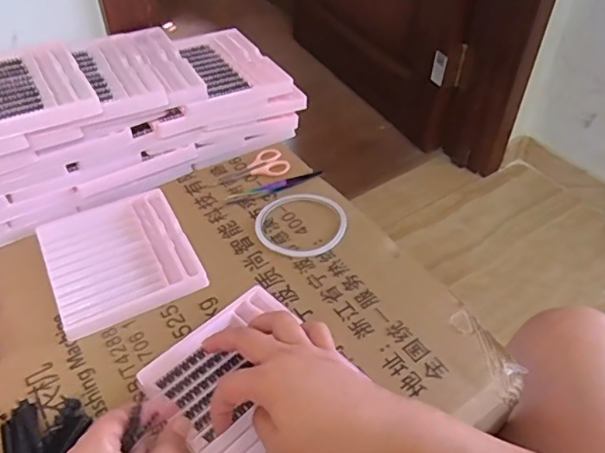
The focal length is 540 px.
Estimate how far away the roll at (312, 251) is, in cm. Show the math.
Endpoints: (254, 226), (347, 225)
Actual size ≈ 9.7 cm
Size in the image = √((347 − 254)² + (226 − 225)²) = 93 px
Distance = focal length × actual size ÷ size in the image = 540 × 9.7 ÷ 93 = 56.3 cm
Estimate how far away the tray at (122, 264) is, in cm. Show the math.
Endpoints: (50, 286), (189, 240)
Actual size ≈ 14.4 cm
Size in the image = √((189 − 50)² + (286 − 240)²) = 146 px
Distance = focal length × actual size ÷ size in the image = 540 × 14.4 ÷ 146 = 53.3 cm
